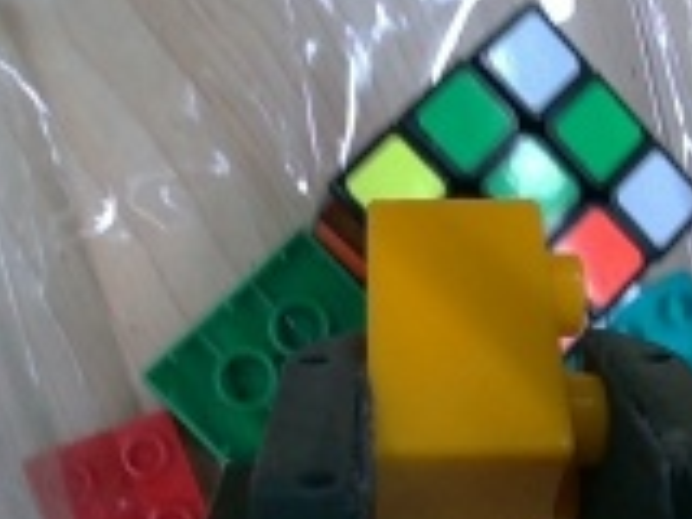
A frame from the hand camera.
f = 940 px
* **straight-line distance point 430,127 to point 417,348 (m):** 0.088
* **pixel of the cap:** Can't see any cap
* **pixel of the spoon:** Not found
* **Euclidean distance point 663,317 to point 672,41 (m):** 0.082
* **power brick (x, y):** Power brick not visible
